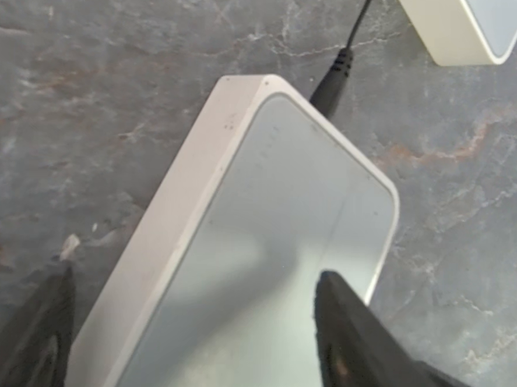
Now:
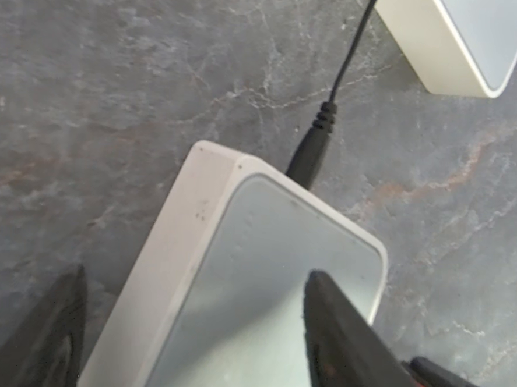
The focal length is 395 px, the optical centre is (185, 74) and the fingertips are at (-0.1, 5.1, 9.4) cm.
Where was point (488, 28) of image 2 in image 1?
[492, 0]
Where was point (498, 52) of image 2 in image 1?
[502, 24]
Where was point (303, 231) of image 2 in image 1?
[322, 156]
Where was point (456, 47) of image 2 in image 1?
[462, 11]
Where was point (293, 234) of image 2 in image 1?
[313, 157]
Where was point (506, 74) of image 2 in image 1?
[510, 45]
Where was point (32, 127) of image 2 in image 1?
[76, 38]
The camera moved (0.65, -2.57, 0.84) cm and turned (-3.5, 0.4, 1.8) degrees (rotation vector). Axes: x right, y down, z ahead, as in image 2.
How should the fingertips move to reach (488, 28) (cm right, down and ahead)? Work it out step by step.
In image 1: (492, 0)
Lens distortion: small
Without the rotation = (492, 0) rotated by (3.5, -0.4, -1.8) degrees = (489, -35)
Shift in y = -35 - 28 = -63 px
Pixels from centre = -35 - 74 = -109 px
Depth = (focal length * move down - pixels from centre * move ahead) / shift = (395 * (-2.57) - (-109) * 0.84) / (-63) = (-1015.15 - (-91.56)) / (-63) = -923.59 / (-63) = 14.7 cm
Right of the camera = (x - centre x) * depth / focal length = (488 - 185) * 14.7 / 395 = 11.3 cm
Down from the camera = (y - centre y) * depth / focal length = (28 - 74) * 14.7 / 395 = -1.7 cm
From the fingertips = (right, down, depth) - fingertips = (11.3, -1.7, 14.7) - (-0.1, 5.1, 9.4) = (11.4, -6.8, 5.3) cm
Would closing now pinch that exact spot? no
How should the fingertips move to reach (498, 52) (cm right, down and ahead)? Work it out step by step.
In image 1: (502, 24)
Lens distortion: small
Without the rotation = (502, 24) rotated by (3.5, -0.4, -1.8) degrees = (499, -10)
Shift in y = -10 - 52 = -62 px
Pixels from centre = -10 - 74 = -84 px
Depth = (focal length * move down - pixels from centre * move ahead) / shift = (395 * (-2.57) - (-84) * 0.84) / (-62) = (-1015.15 - (-70.56)) / (-62) = -944.59 / (-62) = 15.2 cm
Right of the camera = (x - centre x) * depth / focal length = (498 - 185) * 15.2 / 395 = 12.0 cm
Down from the camera = (y - centre y) * depth / focal length = (52 - 74) * 15.2 / 395 = -0.8 cm
From the fingertips = (right, down, depth) - fingertips = (12.0, -0.8, 15.2) - (-0.1, 5.1, 9.4) = (12.1, -5.9, 5.8) cm
Would closing now pinch that exact spot? no
